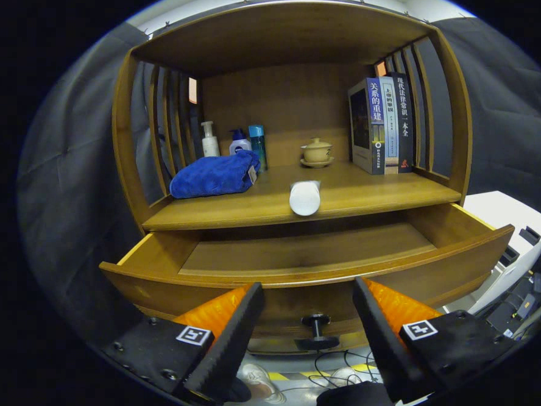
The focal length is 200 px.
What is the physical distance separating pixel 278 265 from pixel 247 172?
233mm

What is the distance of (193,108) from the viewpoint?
53.8 cm

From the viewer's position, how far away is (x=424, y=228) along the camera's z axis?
324 mm

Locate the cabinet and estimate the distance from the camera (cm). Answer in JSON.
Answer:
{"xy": [288, 100], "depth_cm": 54.6}

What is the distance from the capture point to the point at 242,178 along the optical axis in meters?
0.40

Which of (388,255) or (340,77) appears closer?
(388,255)

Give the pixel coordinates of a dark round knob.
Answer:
(317, 326)

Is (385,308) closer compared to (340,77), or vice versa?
(385,308)

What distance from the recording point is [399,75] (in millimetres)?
293

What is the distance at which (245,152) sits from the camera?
0.49m

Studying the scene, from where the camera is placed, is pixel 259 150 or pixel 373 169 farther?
pixel 259 150

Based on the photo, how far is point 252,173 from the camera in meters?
0.47

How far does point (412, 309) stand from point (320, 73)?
69.2cm

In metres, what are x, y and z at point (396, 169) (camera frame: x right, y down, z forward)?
(0.282, -0.089, 0.381)

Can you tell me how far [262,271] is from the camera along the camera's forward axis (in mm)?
351

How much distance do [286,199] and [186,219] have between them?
17.6 cm

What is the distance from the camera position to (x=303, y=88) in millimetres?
525

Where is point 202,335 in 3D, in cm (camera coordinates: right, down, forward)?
(-3.5, 6.9, 6.9)

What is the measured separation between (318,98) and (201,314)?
0.65 meters

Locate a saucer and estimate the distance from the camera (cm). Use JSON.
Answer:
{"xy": [317, 164], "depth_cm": 52.2}
